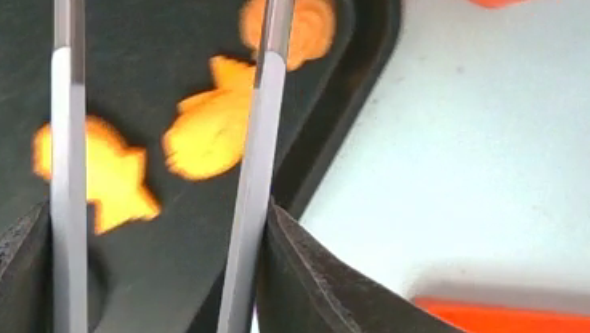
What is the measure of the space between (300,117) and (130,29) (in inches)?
3.47

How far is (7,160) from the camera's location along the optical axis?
0.302 m

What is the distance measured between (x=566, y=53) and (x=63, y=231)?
0.288 m

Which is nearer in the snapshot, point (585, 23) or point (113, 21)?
point (113, 21)

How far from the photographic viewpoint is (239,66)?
12.25 inches

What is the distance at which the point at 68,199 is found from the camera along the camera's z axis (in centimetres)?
12.3

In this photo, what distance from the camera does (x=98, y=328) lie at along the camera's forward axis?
31.8 centimetres

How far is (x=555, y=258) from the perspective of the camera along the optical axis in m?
0.357

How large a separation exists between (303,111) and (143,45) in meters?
0.080

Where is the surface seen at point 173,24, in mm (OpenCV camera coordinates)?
(-56, -65, 310)

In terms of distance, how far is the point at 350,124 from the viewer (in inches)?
12.14

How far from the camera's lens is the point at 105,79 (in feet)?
1.006

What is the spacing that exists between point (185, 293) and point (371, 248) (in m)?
0.090

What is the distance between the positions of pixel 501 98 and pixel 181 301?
0.177 metres

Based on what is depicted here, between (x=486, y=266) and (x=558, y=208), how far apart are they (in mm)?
43

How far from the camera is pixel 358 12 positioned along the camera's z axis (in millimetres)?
321

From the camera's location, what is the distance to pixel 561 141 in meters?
0.352

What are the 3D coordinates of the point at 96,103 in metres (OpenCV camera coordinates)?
(-0.091, -0.029, 0.307)

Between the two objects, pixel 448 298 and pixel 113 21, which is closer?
pixel 113 21

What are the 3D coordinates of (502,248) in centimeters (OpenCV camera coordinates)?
(9.5, 3.9, 35.2)
